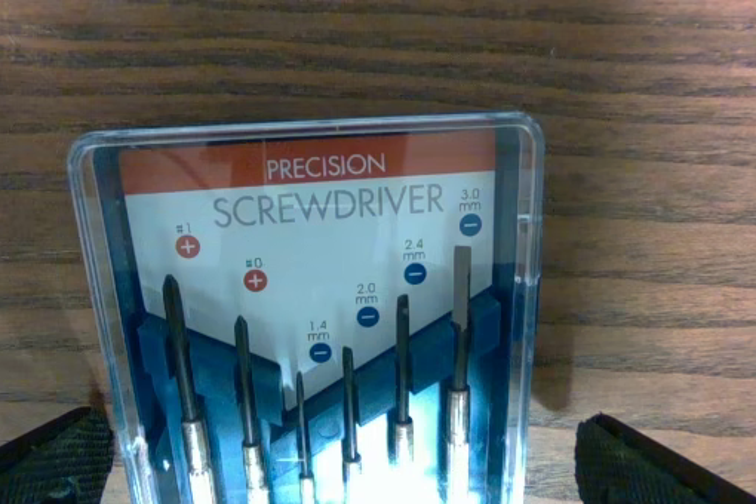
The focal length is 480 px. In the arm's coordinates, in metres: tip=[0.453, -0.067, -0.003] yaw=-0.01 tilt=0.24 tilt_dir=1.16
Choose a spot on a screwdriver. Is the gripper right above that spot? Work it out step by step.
Screwdriver: pixel (194, 421)
Where the gripper would land: (341, 437)
Offset right in the image ≈ -0.027 m
Offset up in the image ≈ 0.007 m
Image right, in the arm's axes = (cos(yaw), sin(yaw)) = (cos(-0.01), sin(-0.01)) = (1.000, -0.010)
Image up, in the arm's axes = (-sin(yaw), cos(yaw)) = (0.010, 1.000)
Move = offset right × image right + offset up × image up = -0.027 × (1.000, -0.010) + 0.007 × (0.010, 1.000) = (-0.027, 0.007) m
Target = tip + move = (0.453, -0.067) + (-0.027, 0.007) = (0.426, -0.060) m
Length of the move = √((-0.027)² + 0.007²) = 0.028 m
Lined up (within 0.02 m)? 0.028 ≥ 0.02, so no
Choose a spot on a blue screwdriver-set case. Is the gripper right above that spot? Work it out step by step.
Blue screwdriver-set case: pixel (313, 246)
Where the gripper would land: (341, 437)
Offset right in the image ≈ -0.005 m
Offset up in the image ≈ 0.038 m
Image right, in the arm's axes = (cos(yaw), sin(yaw)) = (cos(-0.01), sin(-0.01)) = (1.000, -0.010)
Image up, in the arm's axes = (-sin(yaw), cos(yaw)) = (0.010, 1.000)
Move = offset right × image right + offset up × image up = -0.005 × (1.000, -0.010) + 0.038 × (0.010, 1.000) = (-0.005, 0.038) m
Target = tip + move = (0.453, -0.067) + (-0.005, 0.038) = (0.448, -0.029) m
Length of the move = √((-0.005)² + 0.038²) = 0.038 m
Lined up (within 0.02 m)? 0.038 ≥ 0.02, so no
